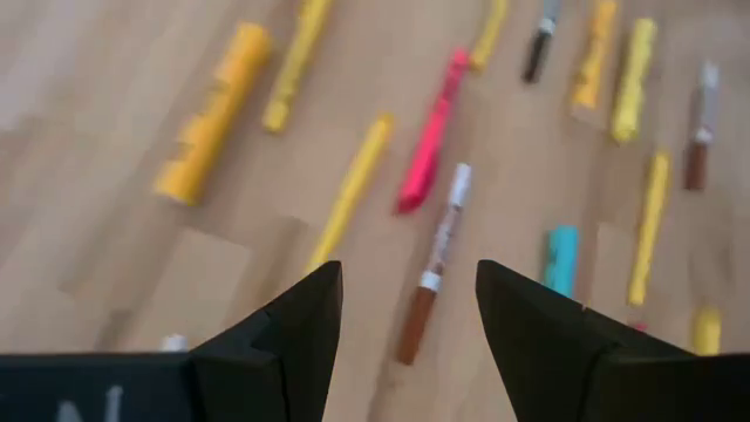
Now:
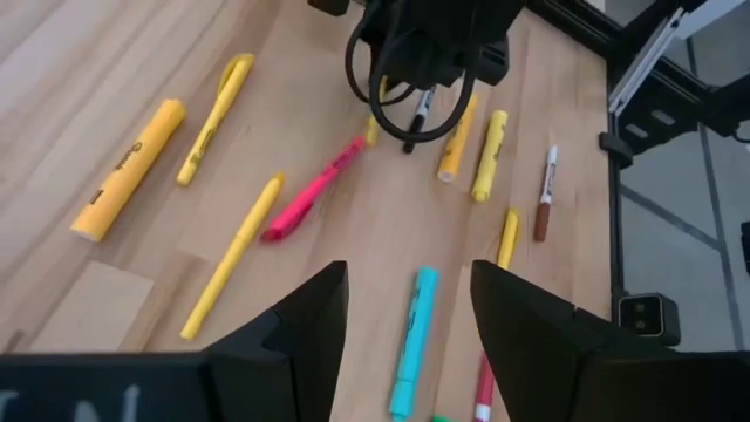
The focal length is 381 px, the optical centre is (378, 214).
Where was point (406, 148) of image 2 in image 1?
[527, 75]
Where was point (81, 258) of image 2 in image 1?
[172, 224]
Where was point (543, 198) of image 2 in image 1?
[699, 135]
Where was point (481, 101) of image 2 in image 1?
[617, 6]
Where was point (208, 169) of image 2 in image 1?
[301, 111]
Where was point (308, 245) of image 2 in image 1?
[423, 202]
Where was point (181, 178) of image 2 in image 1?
[269, 124]
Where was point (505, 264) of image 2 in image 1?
[652, 222]
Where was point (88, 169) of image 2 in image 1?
[166, 117]
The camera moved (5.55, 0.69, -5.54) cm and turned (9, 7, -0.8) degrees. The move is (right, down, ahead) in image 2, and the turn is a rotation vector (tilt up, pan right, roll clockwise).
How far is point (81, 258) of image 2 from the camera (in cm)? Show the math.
Same point in image 1: (172, 224)
Lens distortion: small
With the camera's turn undone = (172, 224) rotated by (-9, -7, 0.8) degrees = (102, 284)
Shift in y = 284 − 258 = 26 px
Pixels from centre = 284 − 214 = 70 px
Depth = (focal length × move down − pixels from centre × move ahead) ÷ shift = (381 × 0.69 − 70 × (-5.54)) ÷ 26 = (262.89 − (-387.8)) ÷ 26 = 650.69 ÷ 26 = 25.0 cm
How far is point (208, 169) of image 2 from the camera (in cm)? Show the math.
Same point in image 1: (301, 111)
Lens distortion: small
With the camera's turn undone = (301, 111) rotated by (-9, -7, 0.8) degrees = (255, 170)
Shift in x = 255 − 208 = 47 px
Pixels from centre = 255 − 378 = -123 px
Depth = (focal length × move right − pixels from centre × move ahead) ÷ shift = (381 × 5.55 − (-123) × (-5.54)) ÷ 47 = (2114.55 − 681.42) ÷ 47 = 1433.13 ÷ 47 = 30.5 cm
